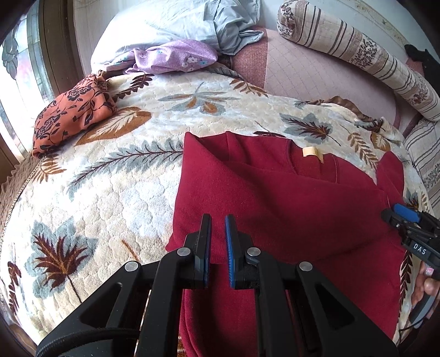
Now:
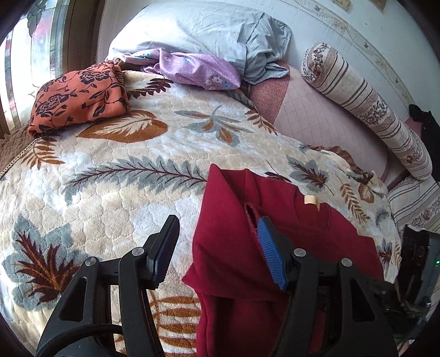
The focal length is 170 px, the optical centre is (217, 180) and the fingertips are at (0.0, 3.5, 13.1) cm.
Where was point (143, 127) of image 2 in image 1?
[129, 120]
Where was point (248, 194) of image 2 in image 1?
[232, 155]
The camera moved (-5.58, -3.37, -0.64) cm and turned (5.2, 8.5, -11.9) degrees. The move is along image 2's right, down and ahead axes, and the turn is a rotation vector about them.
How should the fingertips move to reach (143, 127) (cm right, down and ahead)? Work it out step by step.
Match in image 1: (129, 120)
Lens distortion: too large to triangulate
Depth ≈ 28.3 cm
Right of the camera ≈ -13.8 cm
Down from the camera ≈ -9.8 cm
Offset = (right, down, depth) - fingertips = (-13.8, -9.8, 28.3) - (0.0, 3.5, 13.1) = (-13.8, -13.3, 15.2) cm
Between the fingers? no
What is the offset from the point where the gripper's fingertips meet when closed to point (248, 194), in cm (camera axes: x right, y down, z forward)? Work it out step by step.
Match in image 1: (232, 155)
Lens distortion: small
Corrected for the turn = (232, 155) rotated by (-5.2, -8.5, 11.9) degrees = (210, 172)
Parallax in x = 210 - 248 = -38 px
Pixels from centre = 210 - 217 = -7 px
Depth = (focal length × move right - pixels from centre × move ahead) / parallax = (170 × (-5.58) - (-7) × (-0.64)) / (-38) = (-948.6 - 4.48) / (-38) = -953.08 / (-38) = 25.1 cm
Right of the camera = (x - centre x) × depth / focal length = (248 - 217) × 25.1 / 170 = 4.6 cm
Down from the camera = (y - centre y) × depth / focal length = (194 - 180) × 25.1 / 170 = 2.1 cm
Offset = (right, down, depth) - fingertips = (4.6, 2.1, 25.1) - (0.0, 3.5, 13.1) = (4.6, -1.4, 12.0) cm
Between the fingers? no
